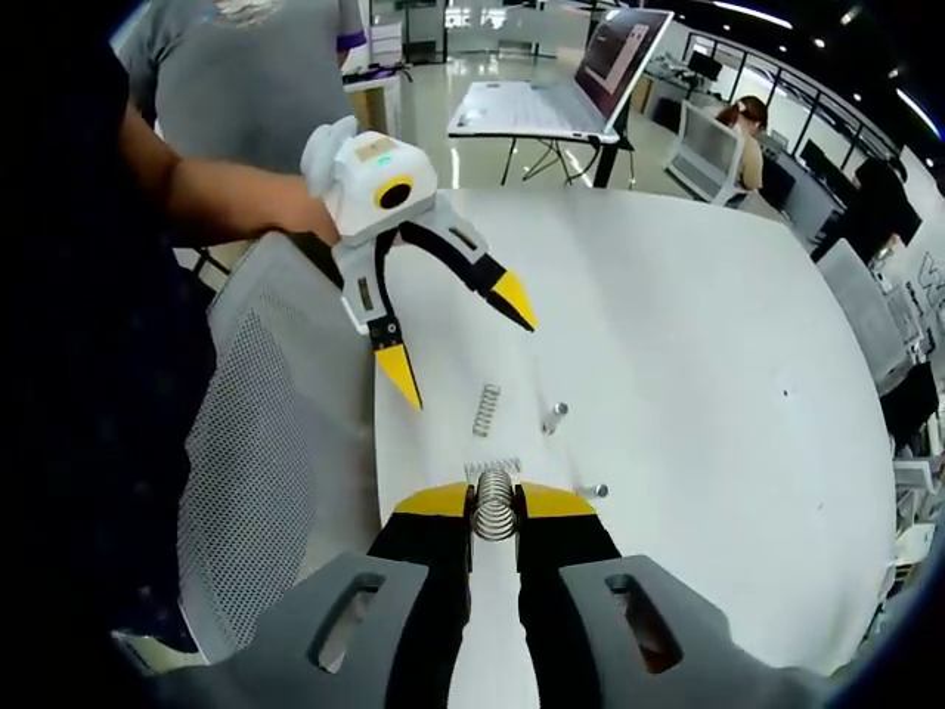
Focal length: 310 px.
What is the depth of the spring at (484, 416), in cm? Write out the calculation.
Physical size ≈ 5.6 cm
Edges: (479, 436), (493, 385)
Size in the image = sqrt((493 - 479)^2 + (436 - 385)^2) = 53 px
Distance from the camera = focal length * physical size / size in the image = 310 * 5.6 / 53 = 32.8 cm
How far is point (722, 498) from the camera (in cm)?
25.7
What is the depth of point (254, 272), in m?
0.21
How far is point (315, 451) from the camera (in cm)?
25.5
